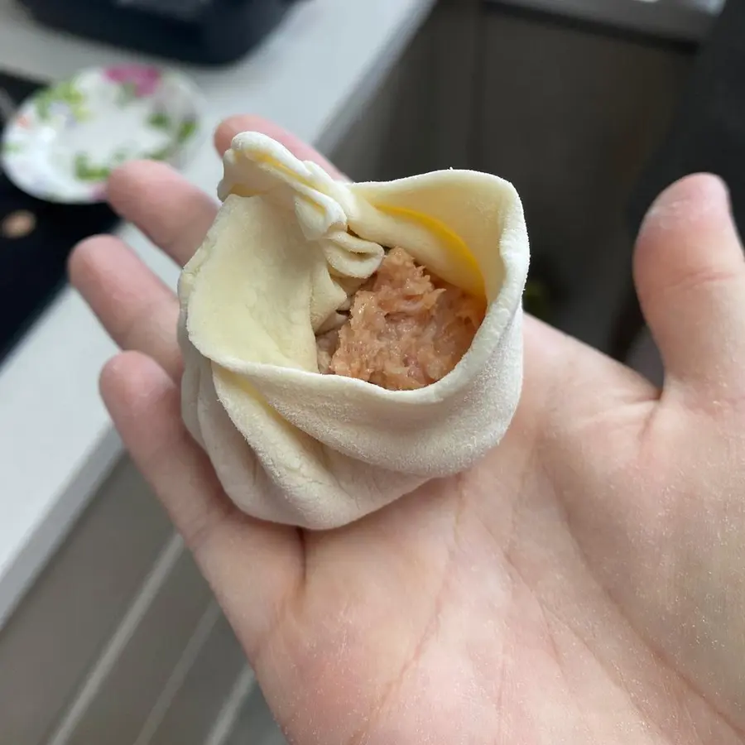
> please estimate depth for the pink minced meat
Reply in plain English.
That's 0.180 m.
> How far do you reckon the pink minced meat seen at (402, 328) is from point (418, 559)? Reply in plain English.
About 0.039 m.
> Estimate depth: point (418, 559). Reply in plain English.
It's roughly 0.193 m from the lens.
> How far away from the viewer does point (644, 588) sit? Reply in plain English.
It's roughly 0.185 m from the lens.
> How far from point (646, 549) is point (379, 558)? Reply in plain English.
~0.042 m
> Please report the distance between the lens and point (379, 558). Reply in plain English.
Estimated at 0.193 m.
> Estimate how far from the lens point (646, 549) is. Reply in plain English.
That's 0.186 m.
